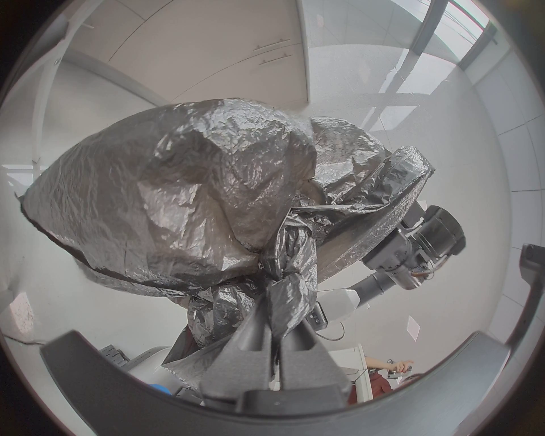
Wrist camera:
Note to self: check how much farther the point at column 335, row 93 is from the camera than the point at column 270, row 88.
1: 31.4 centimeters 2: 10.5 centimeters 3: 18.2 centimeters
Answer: 2
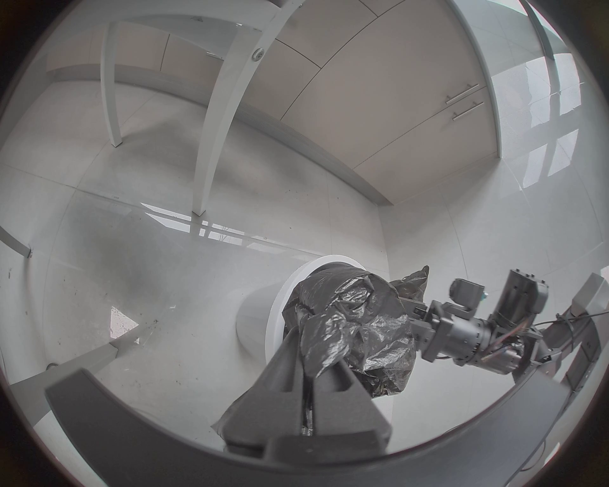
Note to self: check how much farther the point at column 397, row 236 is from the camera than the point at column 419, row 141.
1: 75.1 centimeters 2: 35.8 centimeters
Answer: 2
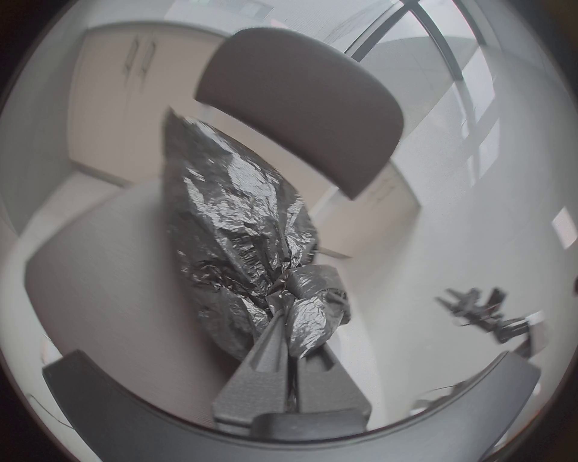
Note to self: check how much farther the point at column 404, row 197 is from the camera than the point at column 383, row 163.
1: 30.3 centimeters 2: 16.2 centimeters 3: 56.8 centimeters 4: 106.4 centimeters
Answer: 3
